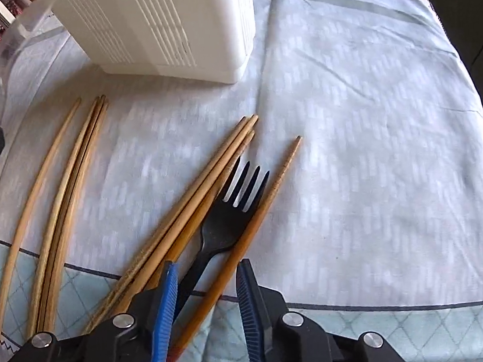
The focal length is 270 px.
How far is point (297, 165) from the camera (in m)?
0.159
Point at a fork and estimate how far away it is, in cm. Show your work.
Location: (225, 221)
Edges: (200, 233), (230, 249)
Apparent size = √((230 − 200)² + (249 − 233)²) = 34 px
Real size ≈ 2.0 cm
Depth = focal length × real size ÷ apparent size = 270 × 2.0 ÷ 34 = 15.9 cm
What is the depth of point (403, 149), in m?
0.145
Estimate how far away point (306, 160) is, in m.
0.158
